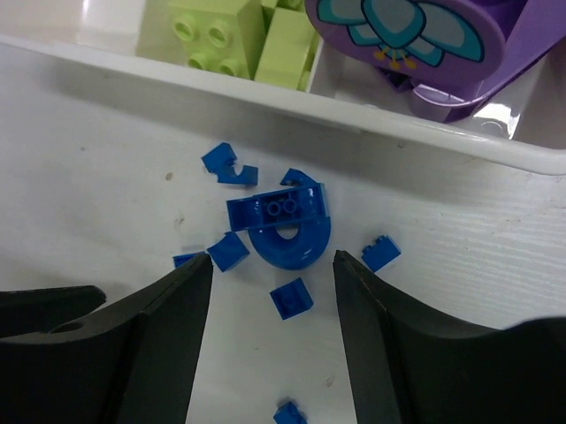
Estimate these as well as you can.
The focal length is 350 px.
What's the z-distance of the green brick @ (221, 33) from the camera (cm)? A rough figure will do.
Maybe 13 cm.
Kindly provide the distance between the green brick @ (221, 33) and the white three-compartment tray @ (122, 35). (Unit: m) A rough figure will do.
Estimated: 0.11 m.
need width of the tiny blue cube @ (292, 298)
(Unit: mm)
Best guess: 18 mm.
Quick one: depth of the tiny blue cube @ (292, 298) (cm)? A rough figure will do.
I'd estimate 17 cm.
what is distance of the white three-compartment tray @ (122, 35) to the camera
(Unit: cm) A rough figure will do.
Looks like 21 cm.
